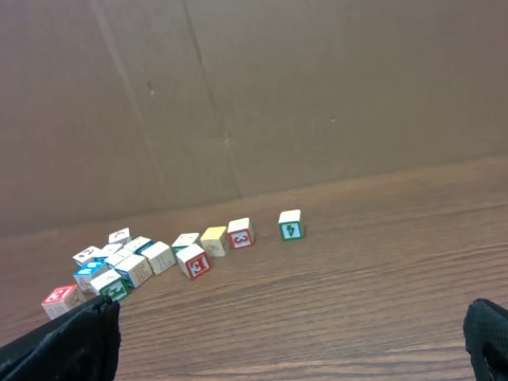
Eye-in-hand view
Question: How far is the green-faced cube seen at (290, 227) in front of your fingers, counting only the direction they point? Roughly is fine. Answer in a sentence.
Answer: Along the tool axis, the green-faced cube seen at (290, 227) sits beyond the tool tip by 34 centimeters.

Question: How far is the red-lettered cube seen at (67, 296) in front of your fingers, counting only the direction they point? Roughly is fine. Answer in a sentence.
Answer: Along the tool axis, the red-lettered cube seen at (67, 296) sits beyond the tool tip by 25 centimeters.

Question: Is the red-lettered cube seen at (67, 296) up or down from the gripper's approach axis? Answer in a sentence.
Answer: In the tool frame, the vertical direction toward the red-lettered cube seen at (67, 296) is down.

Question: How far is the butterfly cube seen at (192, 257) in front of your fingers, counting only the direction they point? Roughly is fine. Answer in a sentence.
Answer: Along the tool axis, the butterfly cube seen at (192, 257) sits beyond the tool tip by 29 centimeters.

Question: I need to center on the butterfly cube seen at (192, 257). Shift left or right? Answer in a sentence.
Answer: With the gripper as reference, the butterfly cube seen at (192, 257) sits to the left.

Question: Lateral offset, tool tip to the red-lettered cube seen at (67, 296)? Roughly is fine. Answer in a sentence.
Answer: The side offset from the fingertips to the red-lettered cube seen at (67, 296) works out to 28 centimeters to the left.

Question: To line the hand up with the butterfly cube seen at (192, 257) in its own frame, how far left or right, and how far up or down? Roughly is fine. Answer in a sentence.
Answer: Aligning the claw with the butterfly cube seen at (192, 257) in the end effector's frame takes 14 centimeters to the left and 19 centimeters down.

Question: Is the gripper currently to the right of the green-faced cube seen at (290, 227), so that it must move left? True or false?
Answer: True

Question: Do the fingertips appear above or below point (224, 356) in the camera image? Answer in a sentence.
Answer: In the camera image, the fingertips are above point (224, 356).

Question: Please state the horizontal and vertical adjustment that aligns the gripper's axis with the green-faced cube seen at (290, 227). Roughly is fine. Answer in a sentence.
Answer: To line the gripper up with the green-faced cube seen at (290, 227) in its own frame, it should move 2 centimeters to the left and 17 centimeters down.

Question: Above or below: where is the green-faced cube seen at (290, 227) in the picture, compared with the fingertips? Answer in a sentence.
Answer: The green-faced cube seen at (290, 227) appears above the fingertips in the picture.

